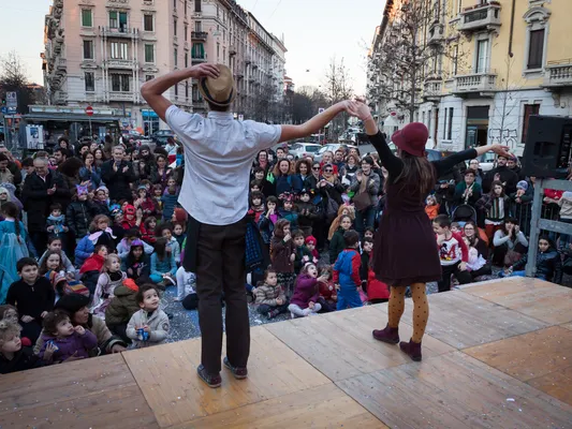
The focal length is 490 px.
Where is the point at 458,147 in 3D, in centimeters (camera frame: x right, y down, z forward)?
(1106, -429, 3088)

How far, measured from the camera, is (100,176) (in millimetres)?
9572

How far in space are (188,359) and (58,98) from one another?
201 feet

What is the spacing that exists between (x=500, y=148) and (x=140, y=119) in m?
50.1

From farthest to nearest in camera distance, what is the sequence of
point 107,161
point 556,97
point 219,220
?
point 556,97 > point 107,161 > point 219,220

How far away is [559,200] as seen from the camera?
7.81 metres

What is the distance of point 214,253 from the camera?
9.61 ft

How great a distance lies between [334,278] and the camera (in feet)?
22.2

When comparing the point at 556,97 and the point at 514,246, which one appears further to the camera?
the point at 556,97

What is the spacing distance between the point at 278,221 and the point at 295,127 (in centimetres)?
441

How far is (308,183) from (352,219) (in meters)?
1.19

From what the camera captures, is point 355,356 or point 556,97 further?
point 556,97

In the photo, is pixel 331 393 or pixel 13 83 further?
pixel 13 83

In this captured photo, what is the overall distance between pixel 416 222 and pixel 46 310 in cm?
413

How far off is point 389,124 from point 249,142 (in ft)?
64.9

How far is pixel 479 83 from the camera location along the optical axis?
93.0 ft

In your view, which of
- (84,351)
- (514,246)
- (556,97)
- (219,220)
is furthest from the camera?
(556,97)

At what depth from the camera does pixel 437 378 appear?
3.26 metres

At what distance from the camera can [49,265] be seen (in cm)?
614

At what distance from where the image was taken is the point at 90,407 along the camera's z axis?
9.41ft

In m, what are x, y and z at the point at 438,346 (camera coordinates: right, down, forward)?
(1.18, 1.03, 3.75)

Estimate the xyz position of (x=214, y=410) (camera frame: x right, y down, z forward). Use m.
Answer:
(-0.42, 1.14, 2.84)

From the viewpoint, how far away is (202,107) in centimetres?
5834
